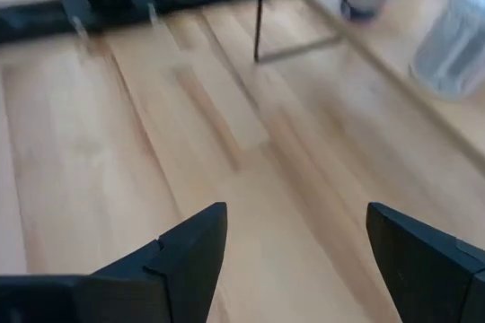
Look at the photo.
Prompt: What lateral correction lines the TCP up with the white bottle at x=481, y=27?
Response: 0.115 m right

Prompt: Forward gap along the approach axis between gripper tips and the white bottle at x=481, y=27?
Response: 0.095 m

